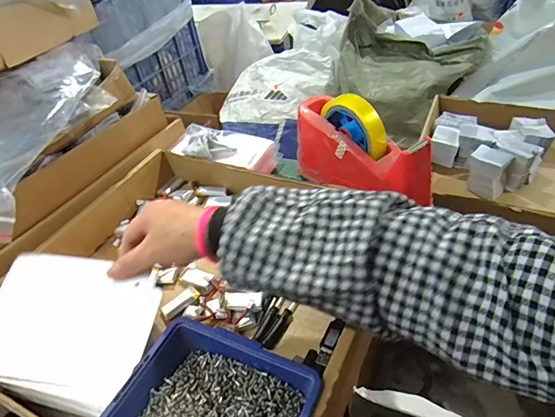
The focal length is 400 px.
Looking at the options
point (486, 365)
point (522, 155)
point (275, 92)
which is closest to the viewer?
point (486, 365)

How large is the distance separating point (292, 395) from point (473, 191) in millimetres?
574

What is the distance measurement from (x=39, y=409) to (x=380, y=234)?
1.079ft

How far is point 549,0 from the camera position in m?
1.101

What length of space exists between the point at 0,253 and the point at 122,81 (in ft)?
0.905

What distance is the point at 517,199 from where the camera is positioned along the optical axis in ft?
2.253

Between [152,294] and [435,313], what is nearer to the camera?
[435,313]

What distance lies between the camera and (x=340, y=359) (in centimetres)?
30.8

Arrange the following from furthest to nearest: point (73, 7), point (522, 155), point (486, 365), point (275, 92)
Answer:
point (275, 92)
point (522, 155)
point (73, 7)
point (486, 365)

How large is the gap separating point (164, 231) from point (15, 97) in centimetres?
28.8

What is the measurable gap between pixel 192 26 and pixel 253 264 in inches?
63.85

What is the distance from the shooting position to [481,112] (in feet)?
2.881

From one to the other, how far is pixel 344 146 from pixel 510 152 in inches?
15.73

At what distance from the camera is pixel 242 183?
55.6 centimetres

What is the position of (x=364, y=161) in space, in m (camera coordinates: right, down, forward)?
(0.105, -0.056, 0.469)

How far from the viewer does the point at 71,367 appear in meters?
0.345

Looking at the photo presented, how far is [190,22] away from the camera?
1.646m

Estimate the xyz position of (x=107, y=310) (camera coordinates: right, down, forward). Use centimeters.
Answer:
(-15.5, 9.4, 37.2)

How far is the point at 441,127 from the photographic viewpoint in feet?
2.666

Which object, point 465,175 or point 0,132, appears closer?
point 0,132

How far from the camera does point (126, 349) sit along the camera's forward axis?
0.344m

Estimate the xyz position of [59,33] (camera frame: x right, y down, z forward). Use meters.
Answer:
(-0.317, -0.256, 0.605)

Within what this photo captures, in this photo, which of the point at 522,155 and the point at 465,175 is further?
the point at 465,175
